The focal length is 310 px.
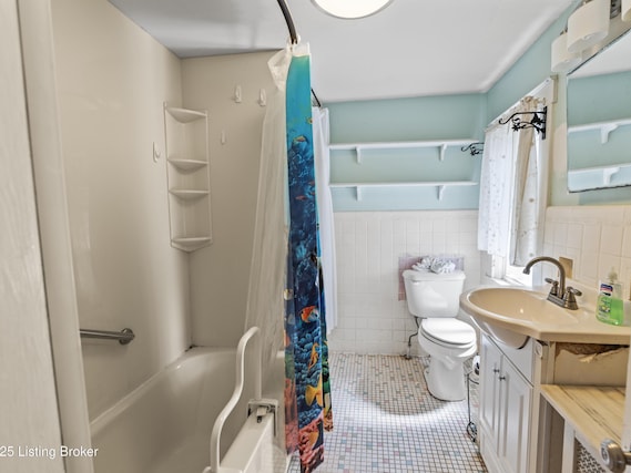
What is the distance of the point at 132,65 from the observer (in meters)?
1.58

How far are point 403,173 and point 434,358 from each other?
1.55 m

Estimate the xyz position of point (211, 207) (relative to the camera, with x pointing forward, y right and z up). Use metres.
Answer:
(1.99, -0.66, 0.18)

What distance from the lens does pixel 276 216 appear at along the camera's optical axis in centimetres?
148

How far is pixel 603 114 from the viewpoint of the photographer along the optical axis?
4.12 feet

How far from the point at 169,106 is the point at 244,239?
0.89 m

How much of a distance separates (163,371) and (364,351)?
5.68 ft

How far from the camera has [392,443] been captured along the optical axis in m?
1.80

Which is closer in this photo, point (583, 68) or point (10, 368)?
point (10, 368)

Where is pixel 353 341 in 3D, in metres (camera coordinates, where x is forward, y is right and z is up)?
(2.85, 0.36, -0.99)

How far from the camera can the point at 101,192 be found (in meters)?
1.41

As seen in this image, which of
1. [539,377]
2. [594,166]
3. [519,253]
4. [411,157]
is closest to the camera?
[539,377]

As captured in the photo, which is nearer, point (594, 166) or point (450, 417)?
point (594, 166)

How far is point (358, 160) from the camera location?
107 inches

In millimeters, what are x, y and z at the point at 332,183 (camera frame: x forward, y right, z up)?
(2785, 159, 487)

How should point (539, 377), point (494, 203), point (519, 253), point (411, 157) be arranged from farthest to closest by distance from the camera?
point (411, 157) → point (494, 203) → point (519, 253) → point (539, 377)

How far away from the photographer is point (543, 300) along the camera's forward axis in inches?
55.4

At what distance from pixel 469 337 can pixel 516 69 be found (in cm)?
182

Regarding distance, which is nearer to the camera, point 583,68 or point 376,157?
point 583,68

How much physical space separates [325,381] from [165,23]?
201cm

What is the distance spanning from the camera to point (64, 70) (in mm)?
1238

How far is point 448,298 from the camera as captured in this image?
96.3 inches

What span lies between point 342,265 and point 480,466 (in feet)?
5.49
